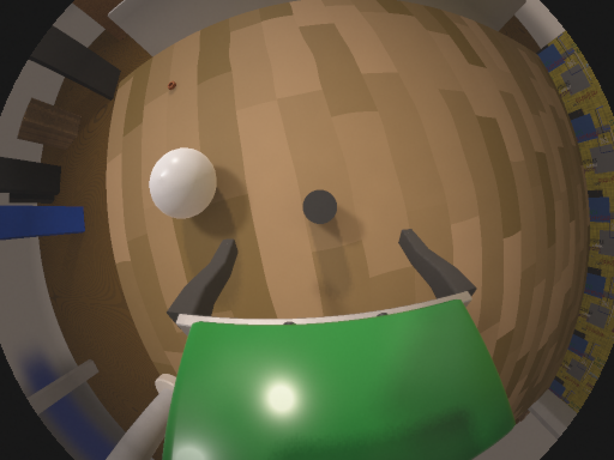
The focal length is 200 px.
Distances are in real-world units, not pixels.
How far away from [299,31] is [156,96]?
9.48 inches

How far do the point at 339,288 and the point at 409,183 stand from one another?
137mm

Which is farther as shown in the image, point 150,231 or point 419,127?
point 150,231

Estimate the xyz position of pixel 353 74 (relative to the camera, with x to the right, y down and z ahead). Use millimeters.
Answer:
(57, -192, 196)

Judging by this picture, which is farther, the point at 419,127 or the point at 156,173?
the point at 419,127

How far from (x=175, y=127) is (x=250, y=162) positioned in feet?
0.435

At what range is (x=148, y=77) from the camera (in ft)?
0.690

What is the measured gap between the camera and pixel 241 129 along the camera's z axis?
0.207 metres

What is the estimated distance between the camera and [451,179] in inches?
7.71

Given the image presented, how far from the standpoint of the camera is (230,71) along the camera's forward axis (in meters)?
0.203

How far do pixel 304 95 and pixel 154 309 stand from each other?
35.6 cm

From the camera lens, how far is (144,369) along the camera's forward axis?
1071 mm

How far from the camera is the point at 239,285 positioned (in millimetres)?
216

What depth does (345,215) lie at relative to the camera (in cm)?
20.5

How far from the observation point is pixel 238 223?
0.696ft

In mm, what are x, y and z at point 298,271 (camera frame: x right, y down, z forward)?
(-9, 44, 211)
